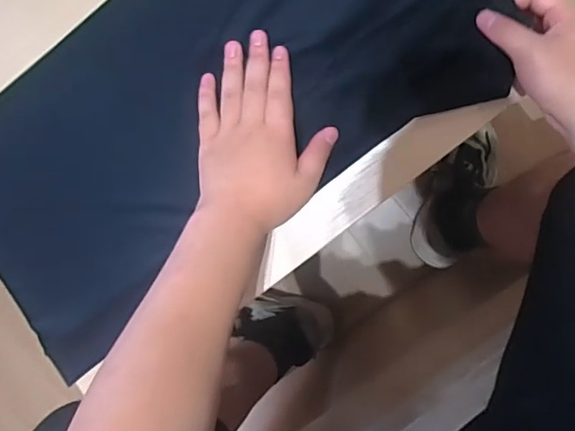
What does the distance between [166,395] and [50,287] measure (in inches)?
10.05

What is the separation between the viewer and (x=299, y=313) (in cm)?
92.1

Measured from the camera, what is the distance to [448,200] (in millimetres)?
786

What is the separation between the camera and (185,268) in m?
0.367

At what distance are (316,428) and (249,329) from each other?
223 mm

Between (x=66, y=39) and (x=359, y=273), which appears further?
(x=359, y=273)

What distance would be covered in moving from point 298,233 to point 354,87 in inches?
5.53

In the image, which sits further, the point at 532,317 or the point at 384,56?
the point at 532,317

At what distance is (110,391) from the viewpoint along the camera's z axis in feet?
1.040

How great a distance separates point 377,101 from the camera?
1.417ft

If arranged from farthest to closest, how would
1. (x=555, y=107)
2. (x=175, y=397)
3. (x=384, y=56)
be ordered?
(x=384, y=56), (x=555, y=107), (x=175, y=397)

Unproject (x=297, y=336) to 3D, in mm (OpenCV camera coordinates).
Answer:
(20, 198, 903)

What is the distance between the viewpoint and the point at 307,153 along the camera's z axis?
429 millimetres

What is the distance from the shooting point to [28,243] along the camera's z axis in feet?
1.718

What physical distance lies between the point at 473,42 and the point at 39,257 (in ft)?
1.496

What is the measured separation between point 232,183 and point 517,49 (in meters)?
0.247

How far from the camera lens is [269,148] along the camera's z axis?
418 mm

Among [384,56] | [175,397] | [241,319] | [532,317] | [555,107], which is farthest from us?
[241,319]

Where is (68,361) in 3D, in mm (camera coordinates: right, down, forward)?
(-202, 130, 513)

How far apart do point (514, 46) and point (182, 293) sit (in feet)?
1.007

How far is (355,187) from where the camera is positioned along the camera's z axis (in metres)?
0.449

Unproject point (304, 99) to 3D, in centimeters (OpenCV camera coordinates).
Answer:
(1.6, -10.4, 43.6)

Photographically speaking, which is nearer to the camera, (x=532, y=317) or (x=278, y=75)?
(x=278, y=75)
